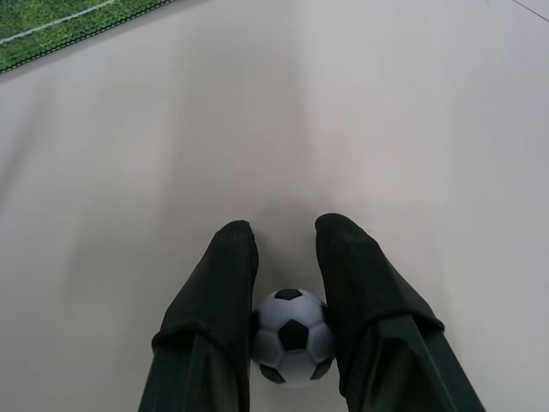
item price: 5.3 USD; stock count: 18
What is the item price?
The item price is 5.3 USD.
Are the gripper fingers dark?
Yes, they are.
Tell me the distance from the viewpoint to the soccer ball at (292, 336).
Approx. 7 cm
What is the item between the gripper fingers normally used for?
Playing a kicking sport
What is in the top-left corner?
A green grass-patterned mat
